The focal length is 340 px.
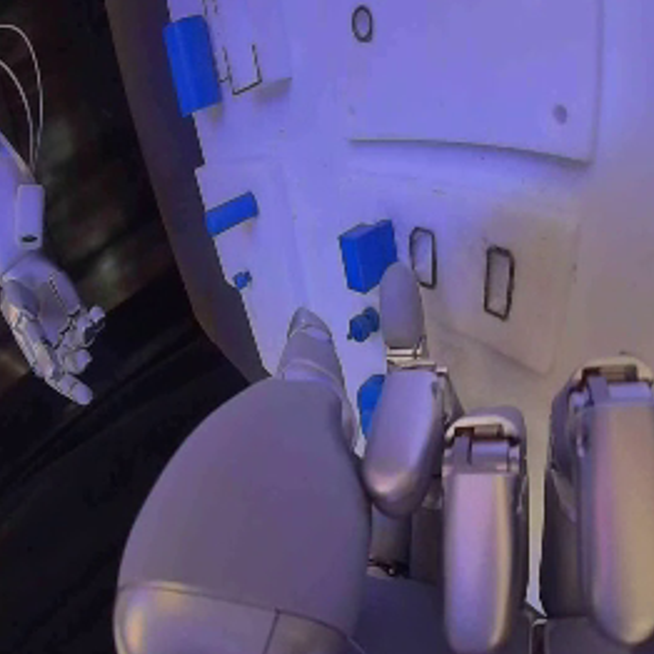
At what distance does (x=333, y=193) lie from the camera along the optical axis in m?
0.189

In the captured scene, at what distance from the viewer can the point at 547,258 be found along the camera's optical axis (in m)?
0.101

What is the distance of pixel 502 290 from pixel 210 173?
26.3 cm

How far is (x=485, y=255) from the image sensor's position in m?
0.120

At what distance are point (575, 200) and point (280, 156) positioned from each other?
0.176 m

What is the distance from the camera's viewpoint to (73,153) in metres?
0.868

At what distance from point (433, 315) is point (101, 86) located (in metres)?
1.167

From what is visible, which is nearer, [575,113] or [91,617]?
[575,113]

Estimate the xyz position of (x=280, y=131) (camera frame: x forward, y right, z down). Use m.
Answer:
(0.205, -0.030, -0.100)

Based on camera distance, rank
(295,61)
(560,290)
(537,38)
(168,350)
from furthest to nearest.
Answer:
1. (168,350)
2. (295,61)
3. (560,290)
4. (537,38)

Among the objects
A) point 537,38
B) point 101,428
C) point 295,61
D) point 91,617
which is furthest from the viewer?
point 101,428

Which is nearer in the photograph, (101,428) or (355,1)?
(355,1)

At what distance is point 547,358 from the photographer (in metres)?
0.113

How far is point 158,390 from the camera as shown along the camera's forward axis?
3.442 feet

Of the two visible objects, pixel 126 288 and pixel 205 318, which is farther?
pixel 126 288

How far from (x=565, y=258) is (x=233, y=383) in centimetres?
95.8

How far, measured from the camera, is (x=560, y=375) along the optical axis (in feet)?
0.379

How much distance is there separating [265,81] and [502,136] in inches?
5.08

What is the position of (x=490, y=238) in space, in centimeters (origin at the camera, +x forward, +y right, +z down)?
(11.6, 6.0, -2.8)

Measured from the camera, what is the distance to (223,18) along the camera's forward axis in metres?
0.179

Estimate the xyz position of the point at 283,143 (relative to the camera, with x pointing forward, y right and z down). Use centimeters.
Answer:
(20.9, -2.9, -9.5)

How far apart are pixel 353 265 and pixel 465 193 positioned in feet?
0.178

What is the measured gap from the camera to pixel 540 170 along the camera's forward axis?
0.097m
